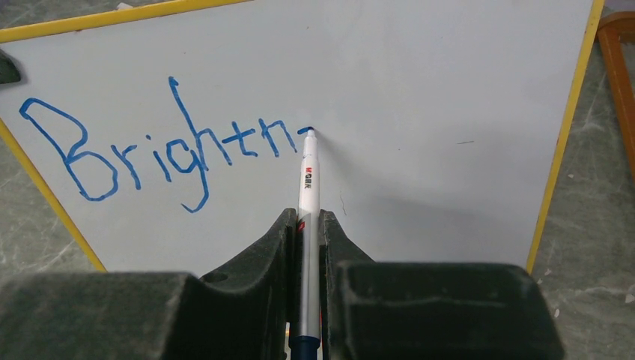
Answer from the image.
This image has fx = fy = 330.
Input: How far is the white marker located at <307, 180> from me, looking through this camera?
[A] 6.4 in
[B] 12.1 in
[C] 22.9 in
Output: A
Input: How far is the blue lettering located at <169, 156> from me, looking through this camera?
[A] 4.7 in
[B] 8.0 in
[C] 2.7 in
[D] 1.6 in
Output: B
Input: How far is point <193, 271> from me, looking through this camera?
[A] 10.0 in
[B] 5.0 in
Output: A
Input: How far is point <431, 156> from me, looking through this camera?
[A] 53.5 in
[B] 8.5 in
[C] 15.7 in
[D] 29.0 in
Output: B
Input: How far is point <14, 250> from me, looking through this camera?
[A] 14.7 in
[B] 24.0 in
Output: A
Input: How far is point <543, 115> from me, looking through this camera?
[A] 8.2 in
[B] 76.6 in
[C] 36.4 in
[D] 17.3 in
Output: A
